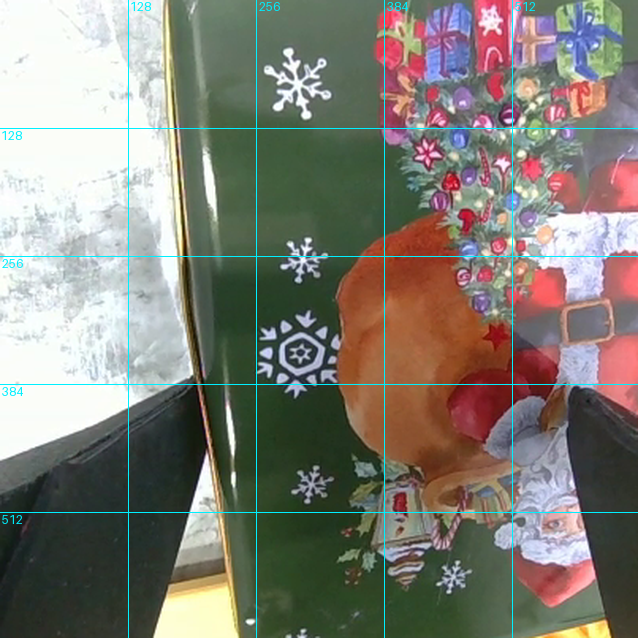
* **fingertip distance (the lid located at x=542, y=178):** 0.062 m
